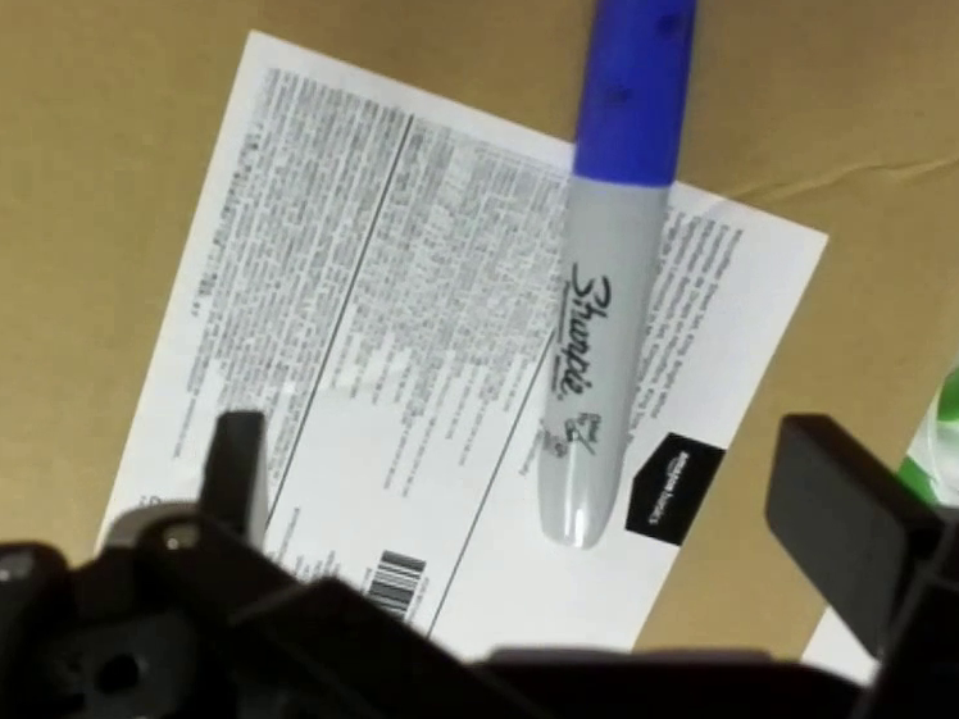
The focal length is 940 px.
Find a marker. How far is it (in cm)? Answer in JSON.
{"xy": [632, 99], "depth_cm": 18.7}
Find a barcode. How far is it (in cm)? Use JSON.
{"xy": [399, 570], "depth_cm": 23.5}
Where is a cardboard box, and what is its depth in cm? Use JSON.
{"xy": [912, 7], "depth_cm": 20.2}
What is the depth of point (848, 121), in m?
0.208
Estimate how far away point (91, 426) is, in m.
0.219
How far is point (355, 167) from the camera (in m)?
0.206
